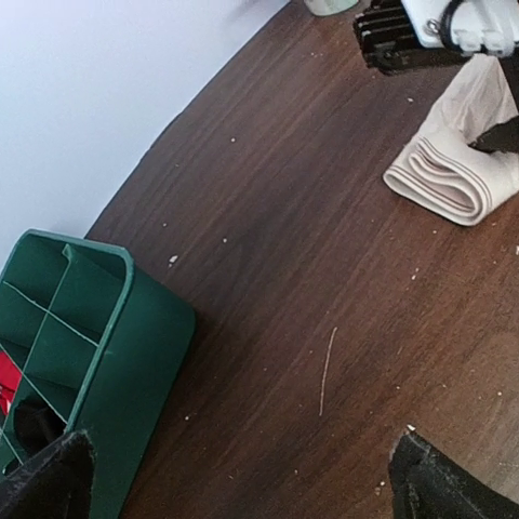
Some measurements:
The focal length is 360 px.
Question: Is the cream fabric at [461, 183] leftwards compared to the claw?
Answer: No.

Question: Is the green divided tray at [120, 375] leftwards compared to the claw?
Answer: Yes.

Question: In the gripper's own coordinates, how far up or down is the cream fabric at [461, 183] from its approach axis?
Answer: Up 0.057 m.

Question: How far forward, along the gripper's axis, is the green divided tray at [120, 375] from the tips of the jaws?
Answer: 0.104 m.

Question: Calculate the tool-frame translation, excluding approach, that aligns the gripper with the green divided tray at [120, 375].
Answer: Left 0.075 m, then down 0.062 m.

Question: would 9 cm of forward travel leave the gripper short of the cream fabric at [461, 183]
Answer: Yes.

